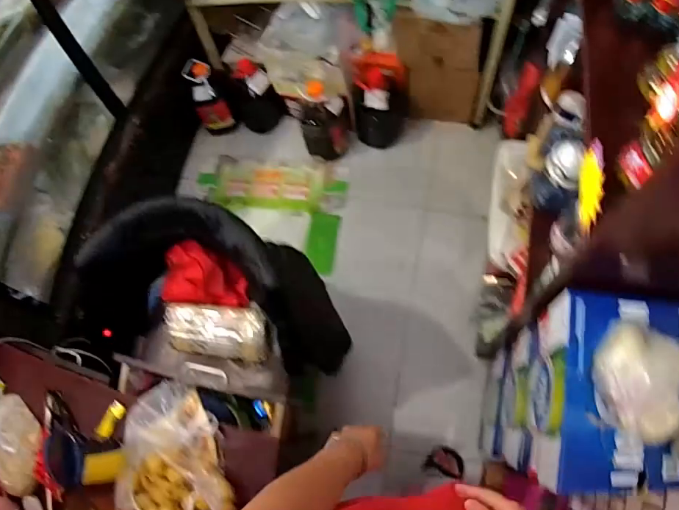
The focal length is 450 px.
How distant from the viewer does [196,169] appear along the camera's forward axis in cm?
177.2

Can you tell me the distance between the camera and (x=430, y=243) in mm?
1438

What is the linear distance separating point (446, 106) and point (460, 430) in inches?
43.81

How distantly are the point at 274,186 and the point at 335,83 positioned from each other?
443 millimetres

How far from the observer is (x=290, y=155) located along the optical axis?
65.26 inches

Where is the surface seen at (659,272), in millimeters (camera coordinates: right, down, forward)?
(468, 22, 542)

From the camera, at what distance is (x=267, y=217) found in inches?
62.69

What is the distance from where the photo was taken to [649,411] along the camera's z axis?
0.43 metres

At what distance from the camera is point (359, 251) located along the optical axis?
58.94 inches

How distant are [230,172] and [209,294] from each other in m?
0.81

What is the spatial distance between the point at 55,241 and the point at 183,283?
0.63m

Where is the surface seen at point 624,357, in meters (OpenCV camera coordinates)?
(0.351, 0.129, 0.469)

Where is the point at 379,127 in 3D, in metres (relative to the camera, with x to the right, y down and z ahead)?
(0.125, -0.435, 1.500)

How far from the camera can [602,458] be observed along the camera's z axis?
47.7cm

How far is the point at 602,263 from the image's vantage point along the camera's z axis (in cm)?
56.9

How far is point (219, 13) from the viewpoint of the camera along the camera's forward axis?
132.0 cm
